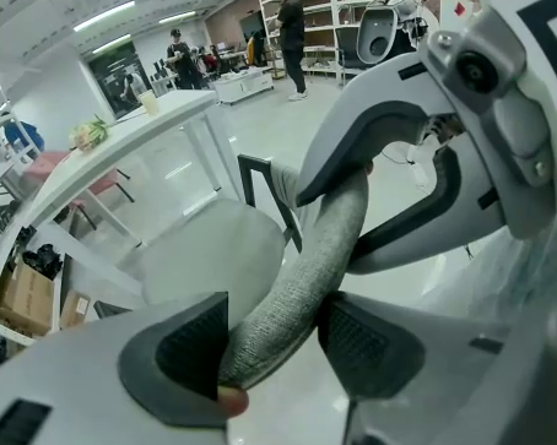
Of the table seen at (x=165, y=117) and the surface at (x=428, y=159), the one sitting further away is the surface at (x=428, y=159).
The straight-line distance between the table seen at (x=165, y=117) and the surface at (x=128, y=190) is 5.9 feet.
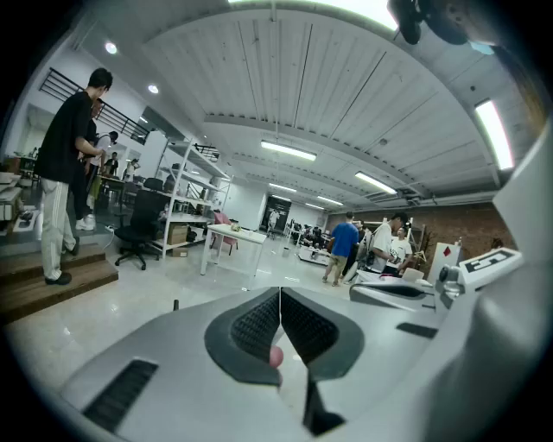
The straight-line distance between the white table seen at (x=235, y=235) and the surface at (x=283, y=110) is 7.3 feet.
